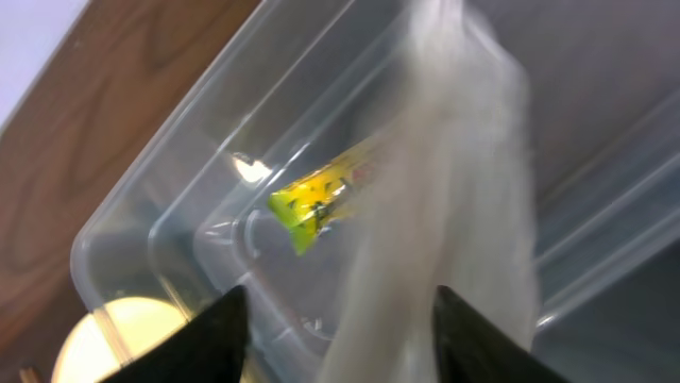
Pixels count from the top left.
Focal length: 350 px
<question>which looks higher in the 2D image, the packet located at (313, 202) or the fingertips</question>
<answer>the packet located at (313, 202)</answer>
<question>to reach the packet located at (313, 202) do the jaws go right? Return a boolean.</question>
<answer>false</answer>
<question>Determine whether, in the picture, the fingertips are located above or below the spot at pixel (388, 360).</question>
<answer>above</answer>
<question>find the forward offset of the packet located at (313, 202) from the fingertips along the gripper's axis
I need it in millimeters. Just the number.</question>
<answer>95</answer>
